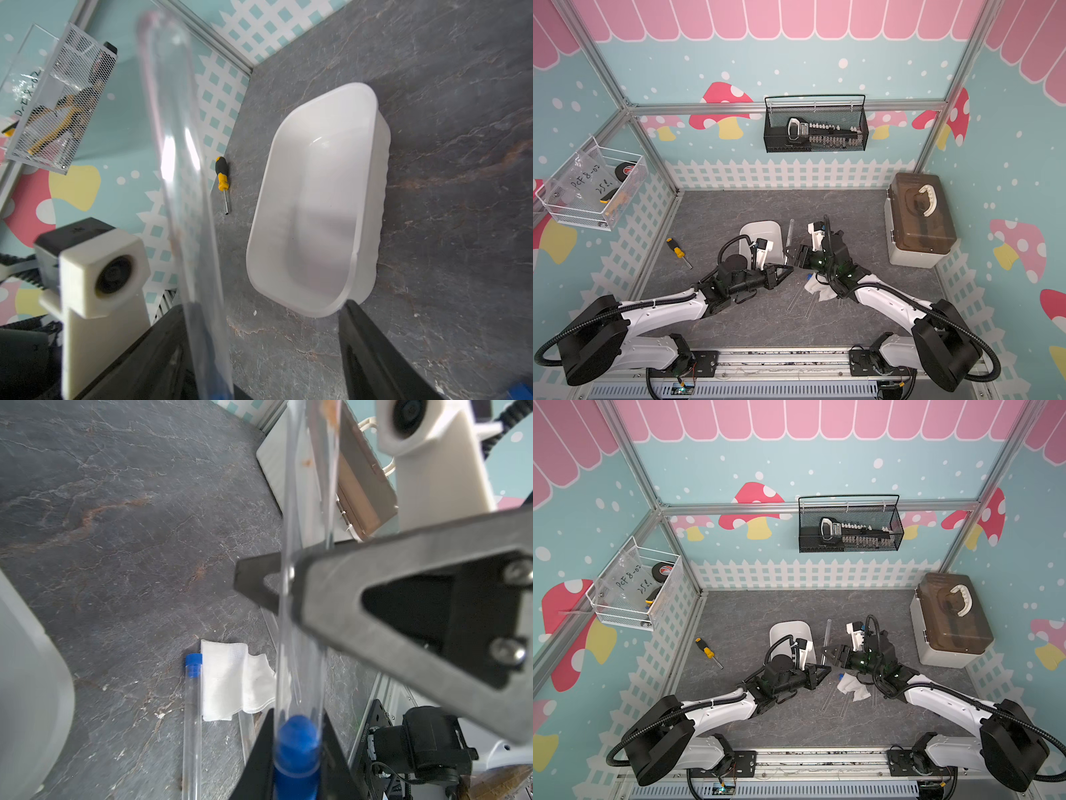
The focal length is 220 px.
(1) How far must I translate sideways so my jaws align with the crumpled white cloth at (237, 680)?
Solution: 6.2 centimeters left
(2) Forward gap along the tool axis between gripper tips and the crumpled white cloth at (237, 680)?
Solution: 11.5 centimeters
